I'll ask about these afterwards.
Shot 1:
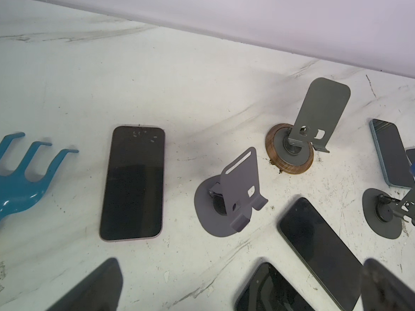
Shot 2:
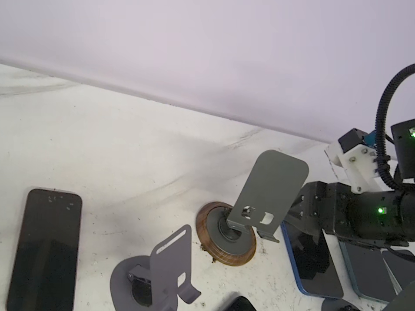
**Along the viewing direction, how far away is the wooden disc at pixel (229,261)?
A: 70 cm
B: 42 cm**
B

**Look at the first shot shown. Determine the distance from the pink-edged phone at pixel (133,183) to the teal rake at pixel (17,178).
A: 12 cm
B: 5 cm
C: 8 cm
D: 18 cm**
A

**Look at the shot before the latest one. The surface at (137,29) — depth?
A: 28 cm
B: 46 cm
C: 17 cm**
B

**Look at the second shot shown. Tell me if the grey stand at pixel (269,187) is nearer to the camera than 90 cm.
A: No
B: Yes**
B

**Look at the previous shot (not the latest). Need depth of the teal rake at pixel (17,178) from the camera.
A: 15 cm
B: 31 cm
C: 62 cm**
B

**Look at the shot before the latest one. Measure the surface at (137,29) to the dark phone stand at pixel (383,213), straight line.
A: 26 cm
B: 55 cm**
B

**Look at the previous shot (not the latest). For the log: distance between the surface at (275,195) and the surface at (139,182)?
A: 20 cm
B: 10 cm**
A

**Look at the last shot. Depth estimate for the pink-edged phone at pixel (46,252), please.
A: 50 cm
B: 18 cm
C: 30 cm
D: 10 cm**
C

